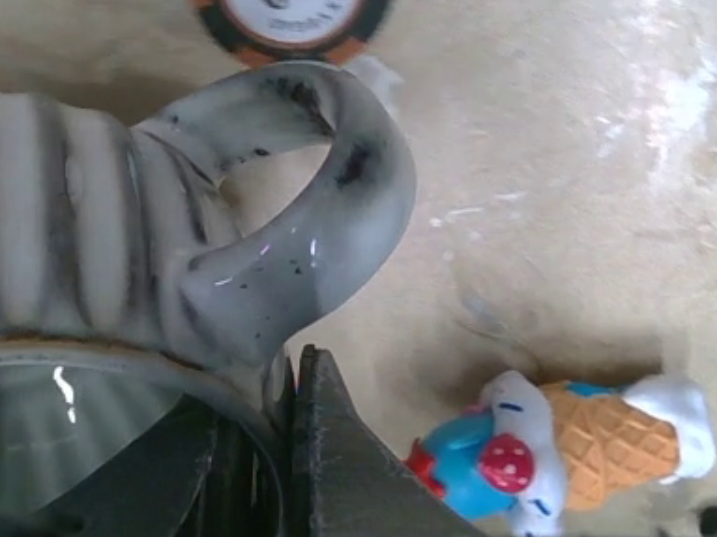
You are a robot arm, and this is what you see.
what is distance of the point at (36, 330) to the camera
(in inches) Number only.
3.5
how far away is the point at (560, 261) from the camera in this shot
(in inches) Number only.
7.6
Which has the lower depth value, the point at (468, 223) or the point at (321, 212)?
point at (321, 212)
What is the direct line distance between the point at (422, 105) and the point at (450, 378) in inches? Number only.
3.1
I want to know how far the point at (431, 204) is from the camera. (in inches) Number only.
7.2
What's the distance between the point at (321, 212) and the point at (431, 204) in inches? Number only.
3.2
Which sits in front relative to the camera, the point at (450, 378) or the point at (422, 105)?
point at (422, 105)
